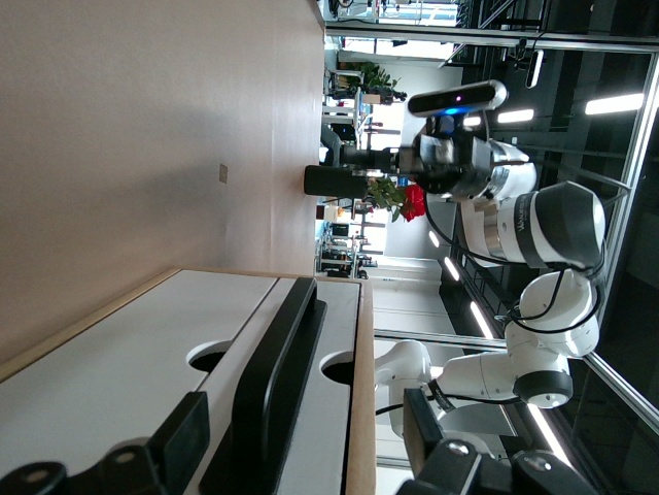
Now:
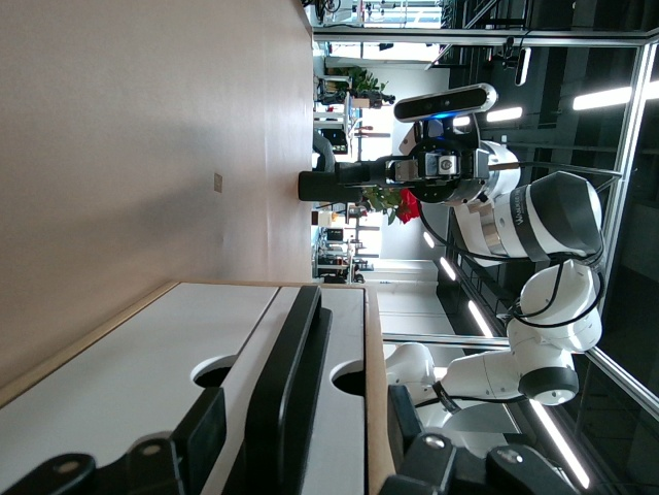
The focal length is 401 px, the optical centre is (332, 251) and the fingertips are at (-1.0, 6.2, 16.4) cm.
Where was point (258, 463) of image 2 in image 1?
[244, 440]
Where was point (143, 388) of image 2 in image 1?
[140, 369]
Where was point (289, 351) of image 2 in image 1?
[280, 338]
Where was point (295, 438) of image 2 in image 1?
[280, 421]
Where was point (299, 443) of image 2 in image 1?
[283, 426]
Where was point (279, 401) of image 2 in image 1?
[266, 384]
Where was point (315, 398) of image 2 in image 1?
[303, 385]
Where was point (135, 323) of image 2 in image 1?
[135, 306]
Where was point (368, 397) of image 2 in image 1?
[354, 386]
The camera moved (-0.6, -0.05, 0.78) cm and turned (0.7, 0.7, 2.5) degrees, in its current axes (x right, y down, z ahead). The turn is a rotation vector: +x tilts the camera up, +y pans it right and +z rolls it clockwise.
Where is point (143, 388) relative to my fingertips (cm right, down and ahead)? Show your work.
In image 1: (140, 369)
Lens distortion: small
With the camera's turn undone = (140, 369) rotated by (-0.7, -0.7, -2.5) degrees = (139, 384)
Shift in x = 139 − 143 = -4 px, too small to triangulate
Depth ≈ 22.3 cm
Right of the camera = (x − centre x) × depth / focal length = (143 − 332) × 22.3 / 401 = -10.5 cm
Down from the camera = (y − centre y) × depth / focal length = (388 − 251) × 22.3 / 401 = 7.6 cm
Offset = (right, down, depth) − fingertips = (-10.5, 7.6, 22.3) − (-1.0, 6.2, 16.4) = (-9.5, 1.4, 5.9) cm
If I closed now, would that point be between the fingertips? no
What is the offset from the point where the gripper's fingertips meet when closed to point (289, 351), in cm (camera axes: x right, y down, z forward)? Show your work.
In image 1: (280, 338)
Lens distortion: small
With the camera's turn undone = (280, 338) rotated by (-0.7, -0.7, -2.5) degrees = (279, 346)
Shift in x = 279 − 289 = -10 px
Pixels from centre = 279 − 332 = -53 px
Depth = (focal length × move right − pixels from centre × move ahead) / shift = (401 × (-0.6) − (-53) × 0.78) / (-10) = (-240.6 − (-41.34)) / (-10) = -199.26 / (-10) = 19.9 cm
Right of the camera = (x − centre x) × depth / focal length = (289 − 332) × 19.9 / 401 = -2.1 cm
Down from the camera = (y − centre y) × depth / focal length = (351 − 251) × 19.9 / 401 = 5.0 cm
Offset = (right, down, depth) − fingertips = (-2.1, 5.0, 19.9) − (-1.0, 6.2, 16.4) = (-1.1, -1.2, 3.5) cm
If I closed now, would that point be between the fingertips? no
